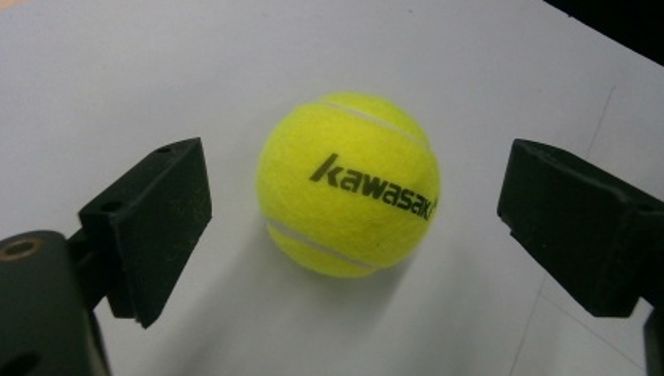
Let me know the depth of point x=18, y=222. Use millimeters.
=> Approx. 132 mm.
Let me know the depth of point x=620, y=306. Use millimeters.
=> Approx. 71 mm.
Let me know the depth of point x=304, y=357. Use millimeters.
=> Approx. 130 mm.
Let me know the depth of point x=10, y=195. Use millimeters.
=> Approx. 137 mm.
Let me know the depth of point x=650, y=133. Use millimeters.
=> Approx. 234 mm.
